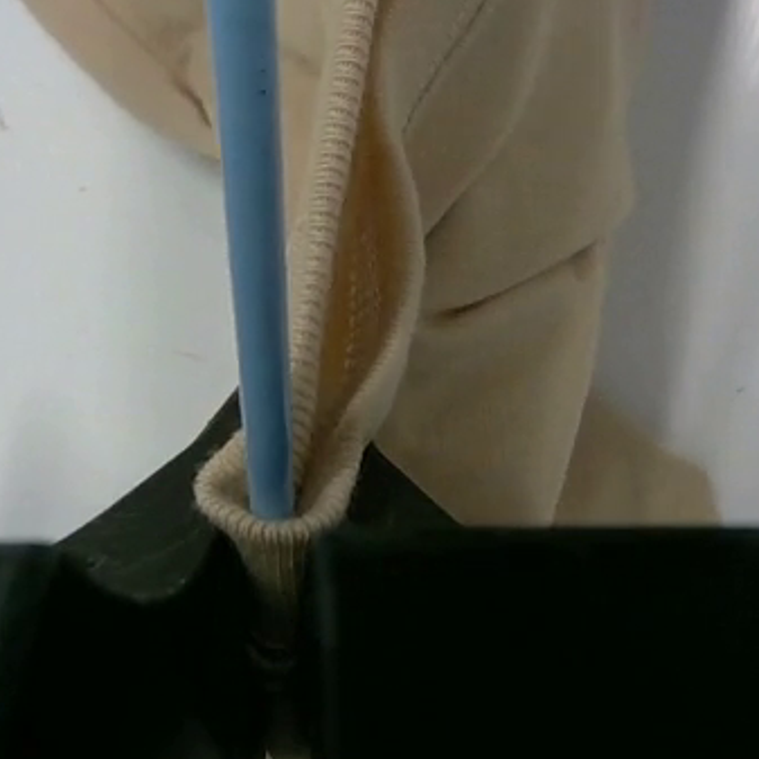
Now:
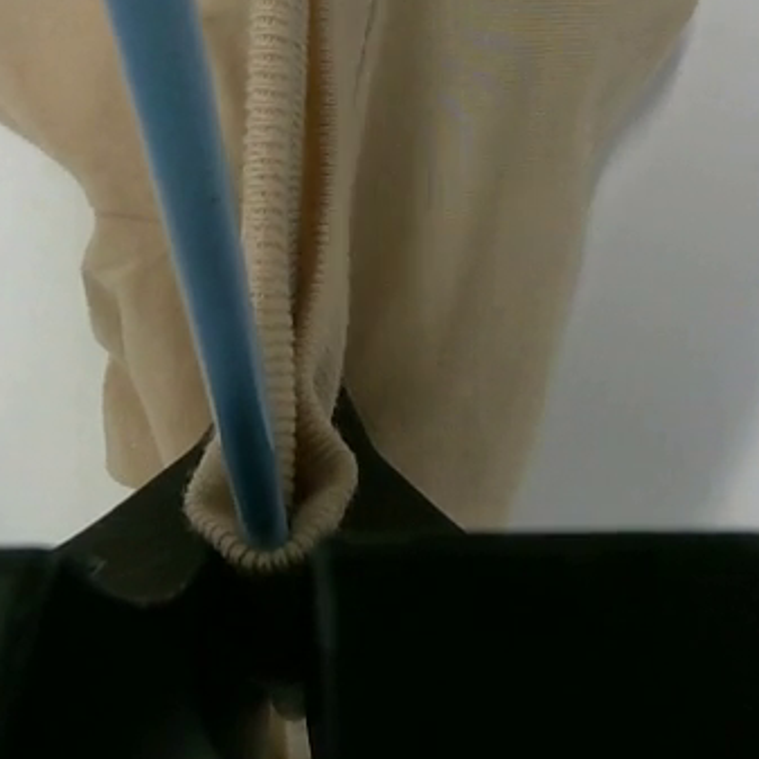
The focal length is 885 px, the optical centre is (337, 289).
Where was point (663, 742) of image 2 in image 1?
on the gripper
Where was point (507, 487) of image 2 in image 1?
hidden
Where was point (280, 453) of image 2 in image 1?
on the gripper
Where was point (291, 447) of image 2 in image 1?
on the gripper
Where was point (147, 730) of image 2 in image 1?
on the gripper
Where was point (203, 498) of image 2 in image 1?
on the gripper
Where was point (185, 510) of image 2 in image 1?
on the gripper
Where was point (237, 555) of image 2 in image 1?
on the gripper
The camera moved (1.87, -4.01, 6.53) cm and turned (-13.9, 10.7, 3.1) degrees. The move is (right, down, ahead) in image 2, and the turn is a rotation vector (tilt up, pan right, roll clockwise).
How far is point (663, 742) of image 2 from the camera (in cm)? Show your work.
Same point in image 1: it moves with the camera, so can't triangulate
Estimated depth: about 3.0 cm
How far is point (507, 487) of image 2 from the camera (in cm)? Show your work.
Same point in image 1: hidden, so can't triangulate
Estimated depth: about 22.0 cm
